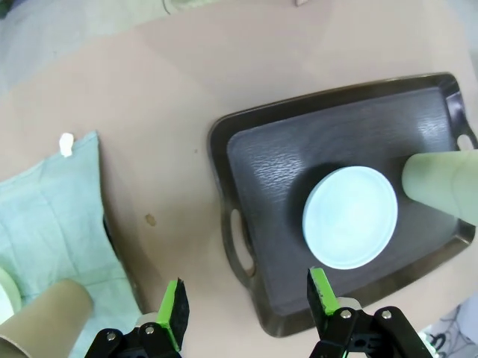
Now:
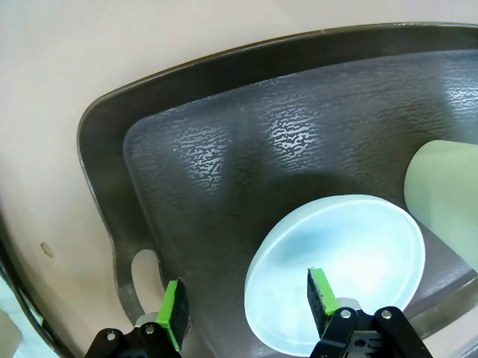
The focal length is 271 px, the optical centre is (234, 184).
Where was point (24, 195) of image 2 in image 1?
[143, 178]
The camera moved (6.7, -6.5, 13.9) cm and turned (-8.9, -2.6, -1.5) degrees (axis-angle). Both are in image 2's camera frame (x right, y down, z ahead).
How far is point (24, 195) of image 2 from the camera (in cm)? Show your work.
Same point in image 1: (143, 178)
Lens distortion: too large to triangulate
Estimated depth ≈ 15.9 cm
